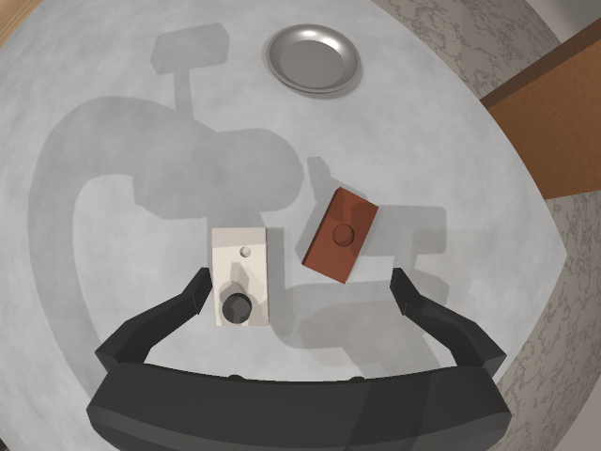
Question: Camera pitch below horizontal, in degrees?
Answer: 83

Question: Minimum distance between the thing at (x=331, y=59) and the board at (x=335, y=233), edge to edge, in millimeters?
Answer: 90

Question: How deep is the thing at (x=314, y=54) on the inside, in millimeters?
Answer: 13

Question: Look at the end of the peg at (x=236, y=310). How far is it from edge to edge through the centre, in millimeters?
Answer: 20

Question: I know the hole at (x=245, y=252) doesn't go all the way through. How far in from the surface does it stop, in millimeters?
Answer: 4

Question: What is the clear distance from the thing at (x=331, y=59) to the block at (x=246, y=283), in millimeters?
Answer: 127

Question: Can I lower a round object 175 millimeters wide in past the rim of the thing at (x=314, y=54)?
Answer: No

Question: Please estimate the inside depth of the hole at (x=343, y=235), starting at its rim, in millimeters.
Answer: 6

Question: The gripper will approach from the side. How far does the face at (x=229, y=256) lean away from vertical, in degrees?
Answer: 90

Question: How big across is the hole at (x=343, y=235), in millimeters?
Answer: 19

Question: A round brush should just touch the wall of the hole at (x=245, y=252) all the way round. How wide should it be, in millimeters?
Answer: 8

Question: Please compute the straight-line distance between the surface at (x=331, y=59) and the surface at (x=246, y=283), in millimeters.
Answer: 231

